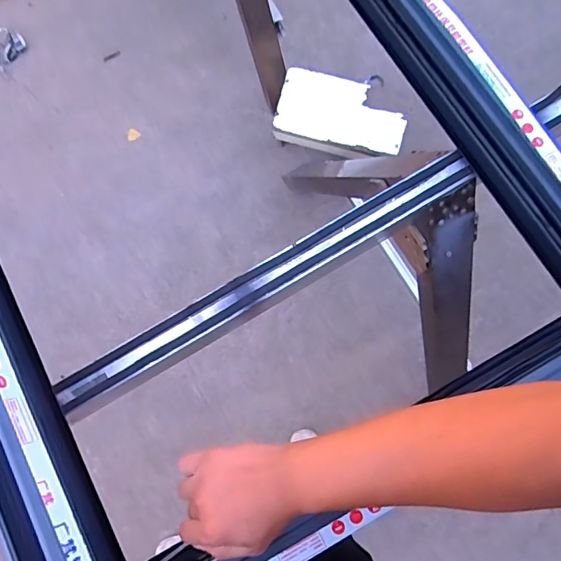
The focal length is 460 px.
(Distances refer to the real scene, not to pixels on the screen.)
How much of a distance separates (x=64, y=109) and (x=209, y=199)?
655 millimetres

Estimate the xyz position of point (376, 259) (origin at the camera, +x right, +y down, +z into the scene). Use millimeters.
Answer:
(288, -64, 1378)

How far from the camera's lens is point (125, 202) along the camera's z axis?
1.515 metres

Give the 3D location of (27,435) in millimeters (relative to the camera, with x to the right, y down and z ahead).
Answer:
(-240, 147, 434)

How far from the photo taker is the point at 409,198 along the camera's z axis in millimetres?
612

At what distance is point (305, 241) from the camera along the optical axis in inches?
23.87

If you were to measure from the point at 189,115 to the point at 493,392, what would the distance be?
1.471 meters

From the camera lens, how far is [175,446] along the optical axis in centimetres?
133.8

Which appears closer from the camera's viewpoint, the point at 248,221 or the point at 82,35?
the point at 248,221

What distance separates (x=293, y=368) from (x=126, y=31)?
4.716ft

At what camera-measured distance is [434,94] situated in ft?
2.049

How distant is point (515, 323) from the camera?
52.82 inches

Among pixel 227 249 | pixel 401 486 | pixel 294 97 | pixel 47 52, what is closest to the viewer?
pixel 401 486

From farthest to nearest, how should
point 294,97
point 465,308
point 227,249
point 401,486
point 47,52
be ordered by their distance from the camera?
point 47,52 > point 227,249 > point 294,97 > point 465,308 > point 401,486

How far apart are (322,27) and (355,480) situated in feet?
5.614

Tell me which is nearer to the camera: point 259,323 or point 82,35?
point 259,323

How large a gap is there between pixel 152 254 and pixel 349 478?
3.941ft

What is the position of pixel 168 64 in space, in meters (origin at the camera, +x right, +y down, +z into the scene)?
(-0.408, -0.792, 1.675)

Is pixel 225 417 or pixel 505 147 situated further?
pixel 225 417

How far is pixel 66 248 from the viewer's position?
1.508 meters

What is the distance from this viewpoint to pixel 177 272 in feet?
4.704

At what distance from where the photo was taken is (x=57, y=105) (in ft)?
5.415

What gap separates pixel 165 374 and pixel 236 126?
854mm
